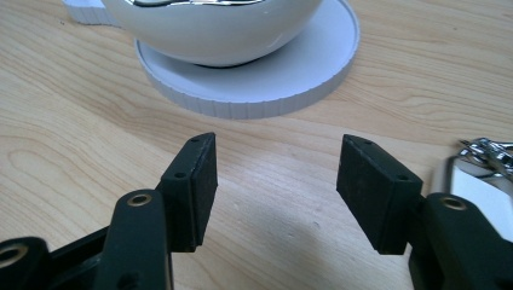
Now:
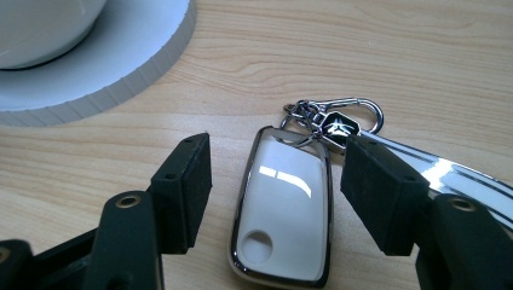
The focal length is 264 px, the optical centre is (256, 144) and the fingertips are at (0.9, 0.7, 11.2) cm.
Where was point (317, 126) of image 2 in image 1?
[505, 165]
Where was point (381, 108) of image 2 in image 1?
out of view
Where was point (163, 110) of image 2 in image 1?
[336, 124]
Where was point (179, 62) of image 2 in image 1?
[345, 83]
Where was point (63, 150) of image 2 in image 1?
[248, 142]
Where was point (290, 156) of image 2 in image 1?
[480, 188]
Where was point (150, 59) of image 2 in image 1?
[333, 77]
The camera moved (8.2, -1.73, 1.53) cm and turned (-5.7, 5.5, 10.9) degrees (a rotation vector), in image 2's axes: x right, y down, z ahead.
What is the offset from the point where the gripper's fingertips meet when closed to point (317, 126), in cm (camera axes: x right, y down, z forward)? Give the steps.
Same point in image 1: (505, 165)
Lens distortion: small
Without the rotation = (505, 165) rotated by (5.7, -5.5, -10.9) degrees = (459, 97)
Disparity in x = 459 - 317 = 142 px
Pixels from centre = 459 - 256 = 203 px
Depth = (focal length · move right - pixels from centre · move ahead) / disparity = (264 · 8.2 - 203 · 1.53) / 142 = (2164.8 - 310.59) / 142 = 1854.21 / 142 = 13.1 cm
Right of the camera = (x - centre x) · depth / focal length = (317 - 256) · 13.1 / 264 = 3.0 cm
Down from the camera = (y - centre y) · depth / focal length = (126 - 144) · 13.1 / 264 = -0.9 cm
Offset = (right, down, depth) - fingertips = (3.0, -0.9, 13.1) - (0.9, 0.7, 11.2) = (2.1, -1.6, 1.9) cm
Would the fingertips close on that exact spot? no
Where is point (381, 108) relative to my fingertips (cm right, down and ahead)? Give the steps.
Same point in image 1: out of view, so can't triangulate
Depth by eye ≈ 14.7 cm
Right of the camera = (x - centre x) · depth / focal length = (381 - 256) · 14.7 / 264 = 7.0 cm
Down from the camera = (y - centre y) · depth / focal length = (108 - 144) · 14.7 / 264 = -2.0 cm
Offset = (right, down, depth) - fingertips = (7.0, -2.0, 14.7) - (0.9, 0.7, 11.2) = (6.1, -2.7, 3.5) cm
Would the fingertips close on that exact spot? no
